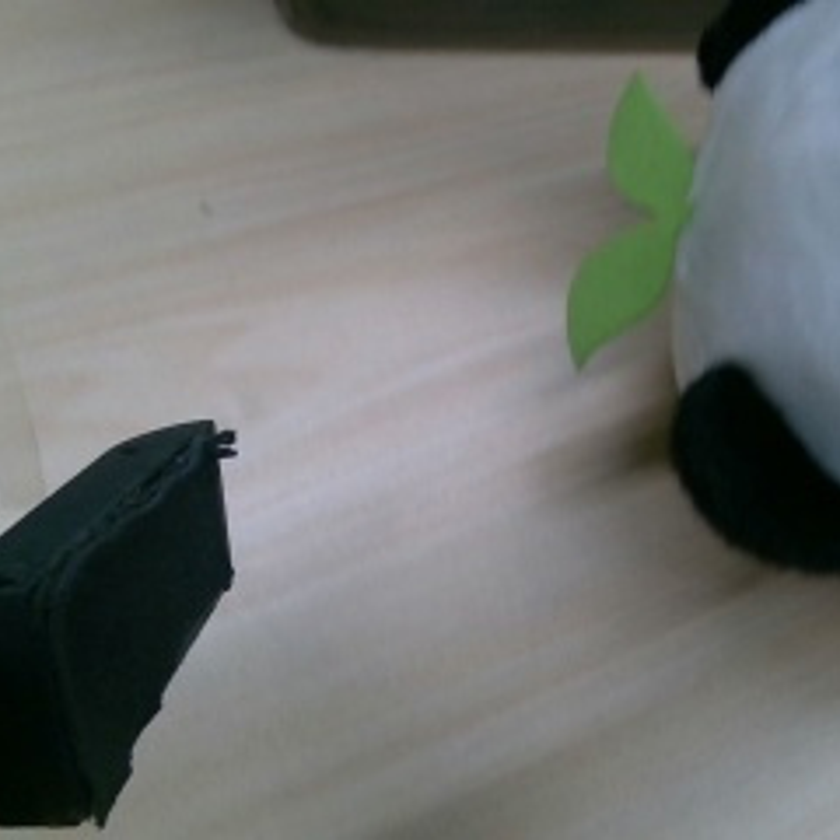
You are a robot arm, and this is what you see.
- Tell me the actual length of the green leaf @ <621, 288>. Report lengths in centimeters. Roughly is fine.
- 3 cm.
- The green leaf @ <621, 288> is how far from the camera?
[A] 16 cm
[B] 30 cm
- [A]
